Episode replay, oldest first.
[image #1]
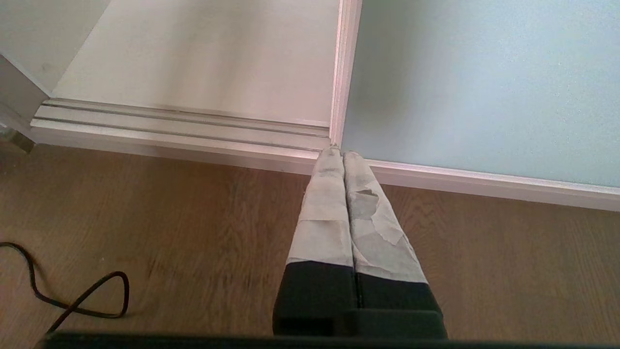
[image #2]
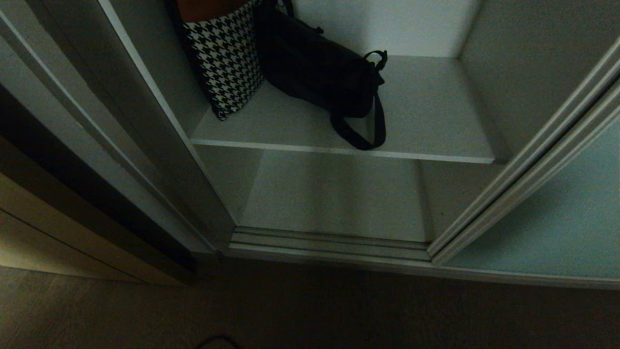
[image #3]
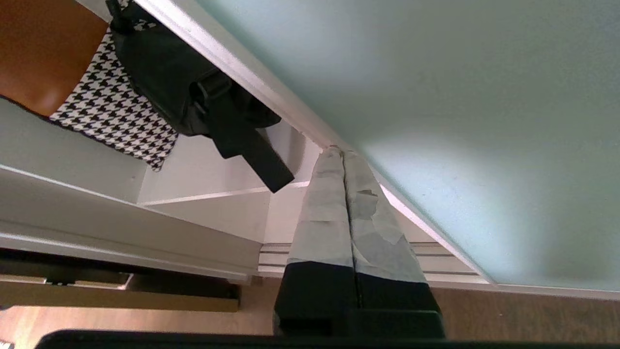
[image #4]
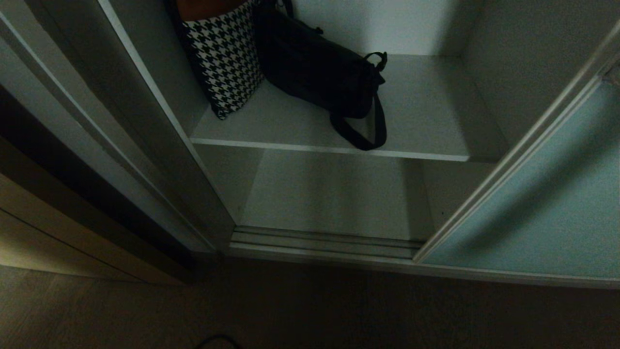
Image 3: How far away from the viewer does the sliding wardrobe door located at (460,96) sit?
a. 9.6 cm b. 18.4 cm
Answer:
a.
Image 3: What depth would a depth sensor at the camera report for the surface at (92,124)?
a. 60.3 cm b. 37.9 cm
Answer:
a.
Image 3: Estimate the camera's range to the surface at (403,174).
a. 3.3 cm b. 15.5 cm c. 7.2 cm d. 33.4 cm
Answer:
b.
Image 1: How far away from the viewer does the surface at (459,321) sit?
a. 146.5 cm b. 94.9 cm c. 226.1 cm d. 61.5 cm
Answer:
d.
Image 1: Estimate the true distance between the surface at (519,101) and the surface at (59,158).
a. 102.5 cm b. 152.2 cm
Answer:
a.
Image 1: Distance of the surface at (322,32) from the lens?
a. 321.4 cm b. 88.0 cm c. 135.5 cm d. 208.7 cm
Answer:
b.
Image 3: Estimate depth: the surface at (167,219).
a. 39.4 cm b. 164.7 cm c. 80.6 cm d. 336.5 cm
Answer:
c.
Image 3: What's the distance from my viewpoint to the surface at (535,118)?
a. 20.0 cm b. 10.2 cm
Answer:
b.
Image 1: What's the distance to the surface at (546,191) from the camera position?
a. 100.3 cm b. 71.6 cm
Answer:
b.
